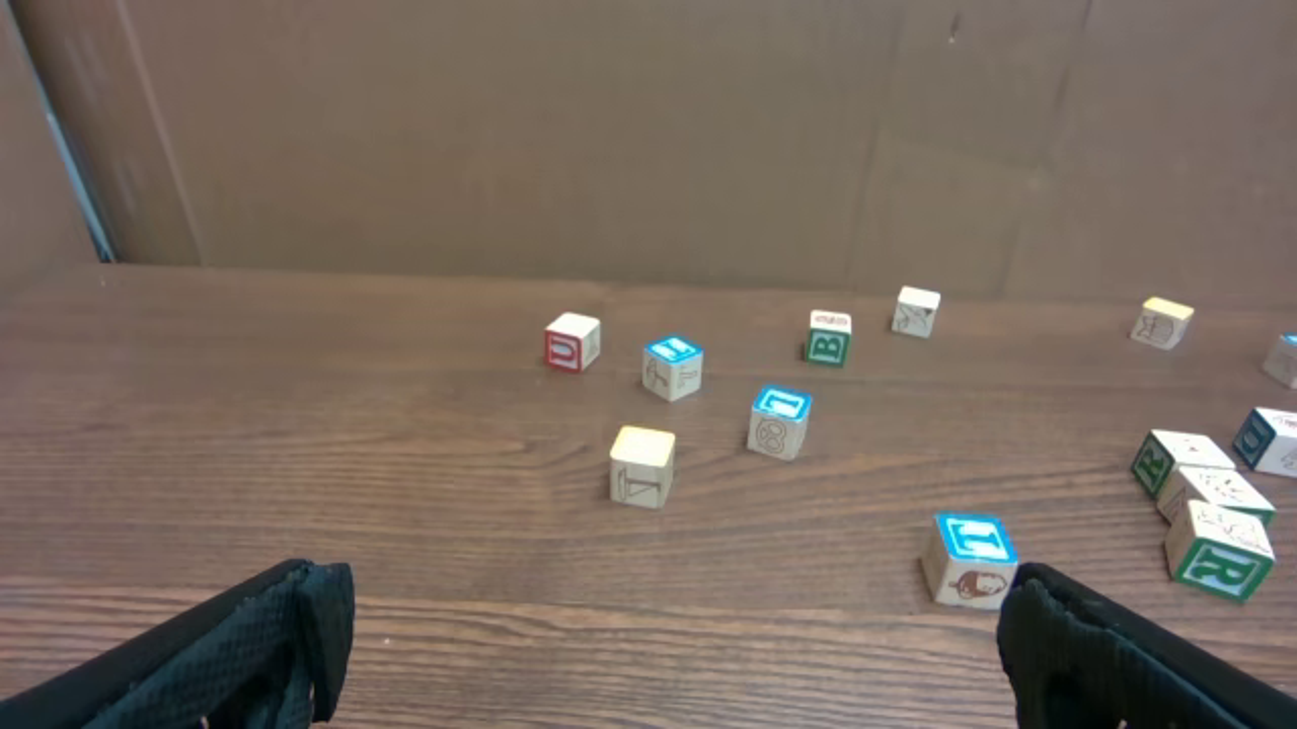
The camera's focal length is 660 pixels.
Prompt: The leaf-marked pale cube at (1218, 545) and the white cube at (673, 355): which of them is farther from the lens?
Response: The white cube is deeper.

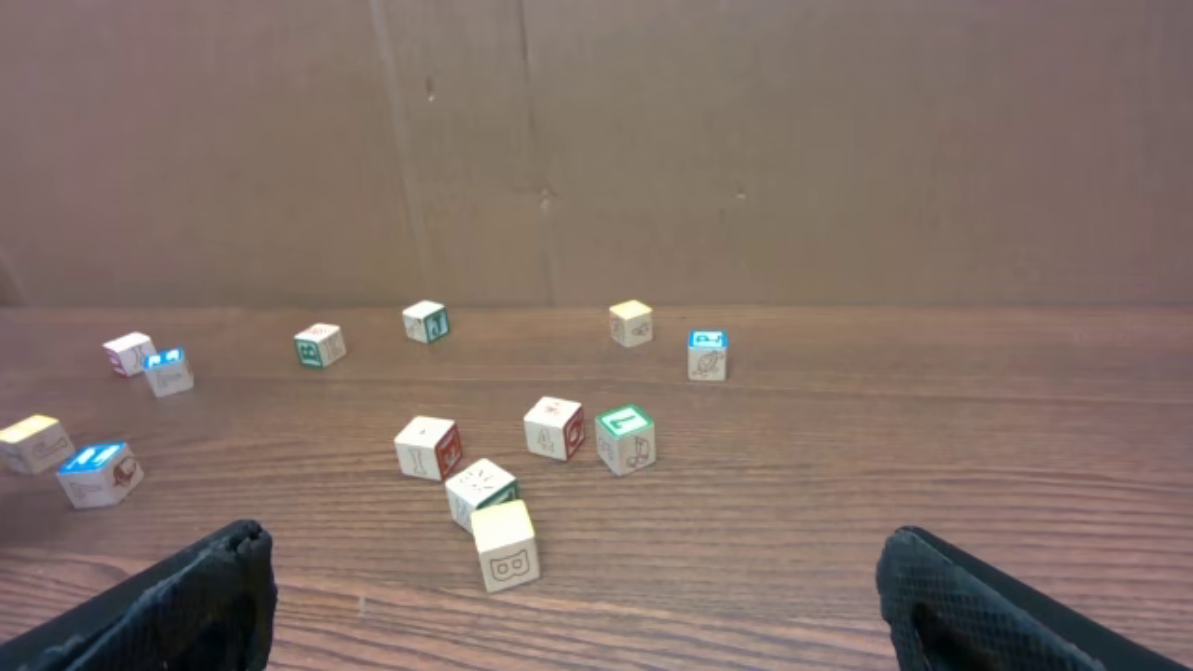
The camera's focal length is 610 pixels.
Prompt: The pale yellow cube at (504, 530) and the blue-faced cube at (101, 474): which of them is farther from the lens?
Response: The blue-faced cube is deeper.

